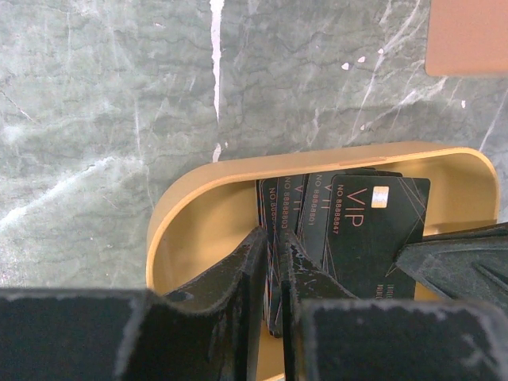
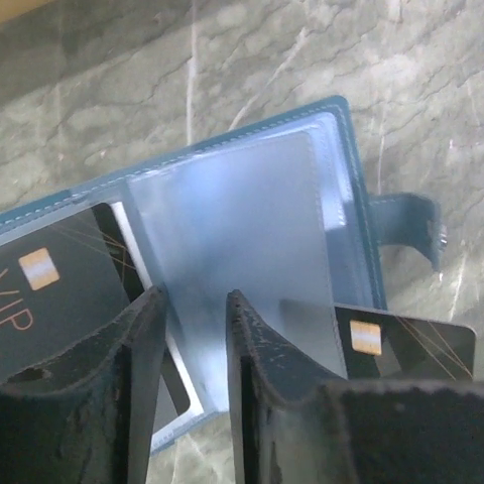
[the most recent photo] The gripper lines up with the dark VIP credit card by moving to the left.
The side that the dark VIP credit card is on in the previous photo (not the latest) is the right.
